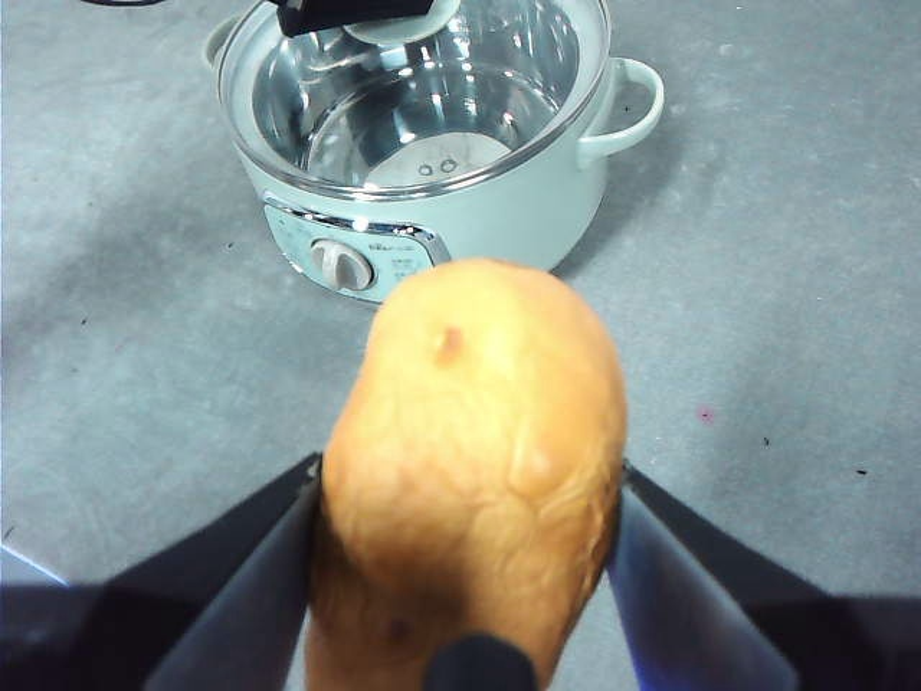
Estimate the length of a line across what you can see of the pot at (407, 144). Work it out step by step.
True size ≈ 22.7 cm
Opposite edges: (237, 151), (623, 148)
Apparent size = √((623 - 237)² + (151 - 148)²) = 386 px
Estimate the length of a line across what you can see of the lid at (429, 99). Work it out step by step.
True size ≈ 22.9 cm
Opposite edges: (222, 101), (589, 98)
Apparent size = √((589 - 222)² + (101 - 98)²) = 367 px
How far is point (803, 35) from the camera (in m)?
0.553
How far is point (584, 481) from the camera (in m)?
0.098
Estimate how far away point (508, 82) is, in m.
0.470
